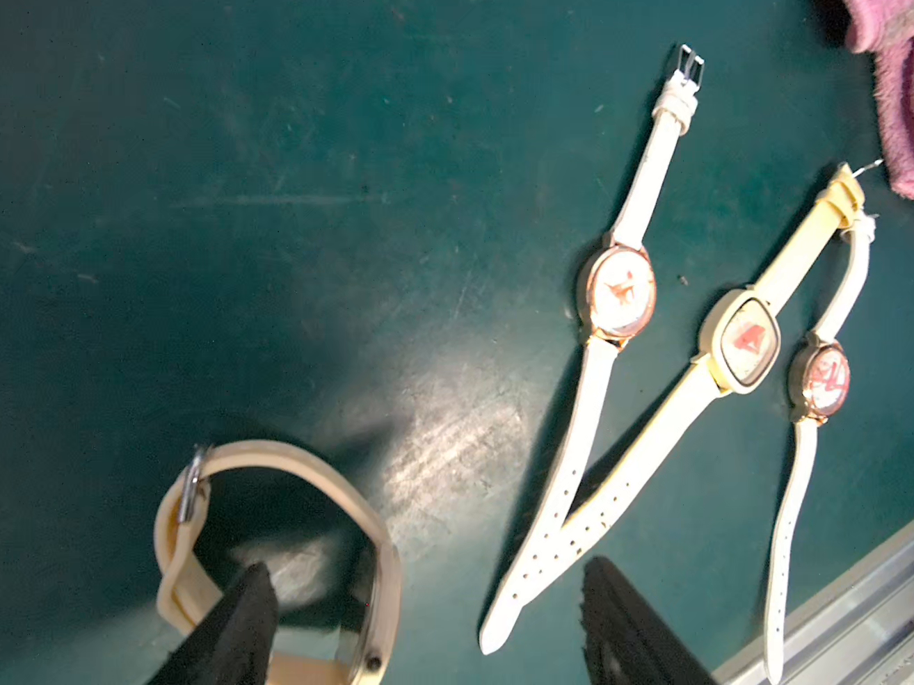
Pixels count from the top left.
In this wrist-cam shot, is the cream strap at (188, 593) on the left or the right side of the fingers?
Left.
In this wrist-cam shot, is the buckled cream watch at (614, 292) on the left or the right side of the fingers?
Right.
What is the forward (approach-axis) distance from the jaw tips to the buckled cream watch at (614, 292) (cm)?
Approximately 7.8 cm.
Self-check: in my camera frame, up or down to aim at the buckled cream watch at (614, 292)?
Up.
Find how much the cream strap at (188, 593) is above or below the end effector axis, per the wrist camera. Give it in cm.
2.0 cm down.
How far ahead along the tool axis is the cream strap at (188, 593) from the TCP (cm)?
Approximately 0.9 cm.
